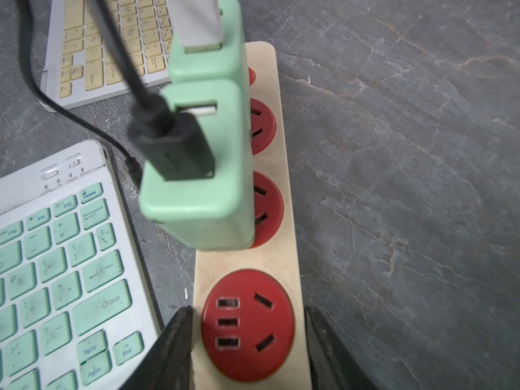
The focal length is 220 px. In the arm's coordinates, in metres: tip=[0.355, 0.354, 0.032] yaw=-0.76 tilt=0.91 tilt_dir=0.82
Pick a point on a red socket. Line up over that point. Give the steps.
Red socket: pixel (248, 324)
Where the gripper would land: (249, 318)
Offset right in the picture ≈ -0.001 m
Offset up in the picture ≈ -0.001 m
Picture right, in the arm's axes = (cos(yaw), sin(yaw)) = (cos(-0.76), sin(-0.76)) = (0.725, -0.689)
Picture up, in the arm's axes = (-sin(yaw), cos(yaw)) = (0.689, 0.725)
Move = offset right × picture right + offset up × picture up = -0.001 × (0.725, -0.689) + (-0.001) × (0.689, 0.725) = (-0.001, 0.000) m
Target = tip + move = (0.355, 0.354) + (-0.001, 0.000) = (0.354, 0.354) m
Distance to move = √((-0.001)² + 0.000²) = 0.001 m
Lined up already (within 0.02 m)? 0.001 < 0.02, so yes
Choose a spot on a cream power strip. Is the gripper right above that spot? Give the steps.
Cream power strip: pixel (277, 264)
Where the gripper would land: (249, 318)
Offset right in the picture ≈ 0.011 m
Offset up in the picture ≈ 0.020 m
Picture right, in the arm's axes = (cos(yaw), sin(yaw)) = (cos(-0.76), sin(-0.76)) = (0.725, -0.689)
Picture up, in the arm's axes = (-sin(yaw), cos(yaw)) = (0.689, 0.725)
Move = offset right × picture right + offset up × picture up = 0.011 × (0.725, -0.689) + 0.020 × (0.689, 0.725) = (0.022, 0.007) m
Target = tip + move = (0.355, 0.354) + (0.022, 0.007) = (0.377, 0.361) m
Distance to move = √(0.022² + 0.007²) = 0.023 m
Lined up (within 0.02 m)? 0.023 ≥ 0.02, so no
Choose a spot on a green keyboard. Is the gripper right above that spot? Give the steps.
Green keyboard: pixel (27, 270)
Where the gripper would land: (249, 318)
Offset right in the picture ≈ -0.127 m
Offset up in the picture ≈ 0.020 m
Picture right, in the arm's axes = (cos(yaw), sin(yaw)) = (cos(-0.76), sin(-0.76)) = (0.725, -0.689)
Picture up, in the arm's axes = (-sin(yaw), cos(yaw)) = (0.689, 0.725)
Move = offset right × picture right + offset up × picture up = -0.127 × (0.725, -0.689) + 0.020 × (0.689, 0.725) = (-0.078, 0.102) m
Target = tip + move = (0.355, 0.354) + (-0.078, 0.102) = (0.277, 0.456) m
Distance to move = √((-0.078)² + 0.102²) = 0.128 m
Lined up (within 0.02 m)? 0.128 ≥ 0.02, so no
